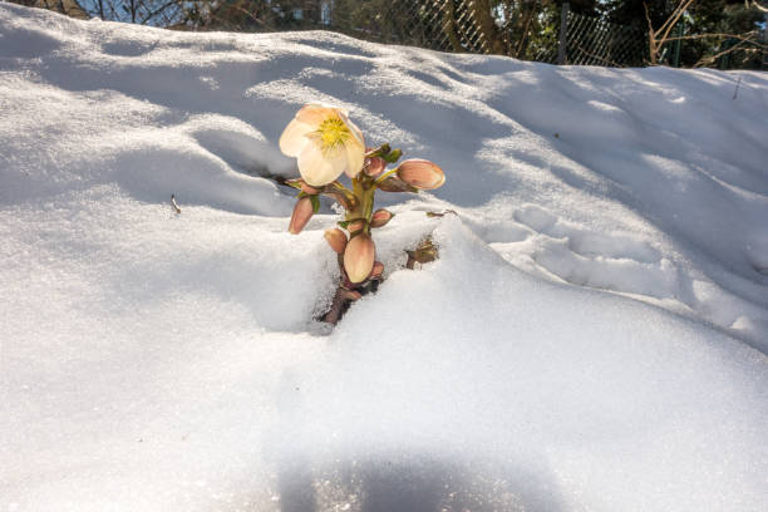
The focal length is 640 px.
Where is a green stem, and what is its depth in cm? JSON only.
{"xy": [363, 200], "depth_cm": 50.0}
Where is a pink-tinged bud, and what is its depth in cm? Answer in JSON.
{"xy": [359, 257], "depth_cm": 48.2}
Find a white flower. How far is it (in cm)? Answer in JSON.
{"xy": [324, 143], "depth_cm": 46.4}
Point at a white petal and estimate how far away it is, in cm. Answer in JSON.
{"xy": [320, 165], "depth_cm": 46.4}
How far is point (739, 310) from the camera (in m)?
0.670
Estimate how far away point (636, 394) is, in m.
0.457
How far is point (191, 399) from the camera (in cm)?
43.7
